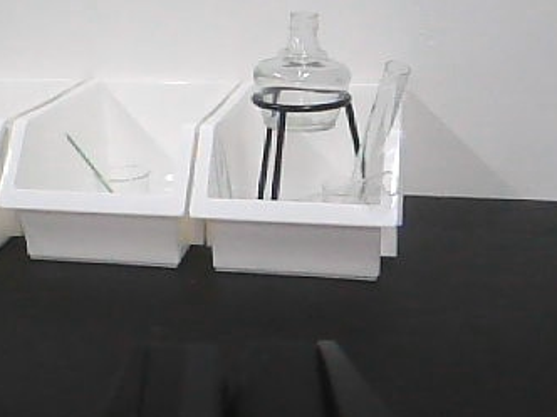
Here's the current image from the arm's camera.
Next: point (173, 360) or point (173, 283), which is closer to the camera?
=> point (173, 360)
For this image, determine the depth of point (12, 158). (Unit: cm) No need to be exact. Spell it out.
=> sixty-six centimetres
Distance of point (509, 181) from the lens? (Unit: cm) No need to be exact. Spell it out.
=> eighty-two centimetres
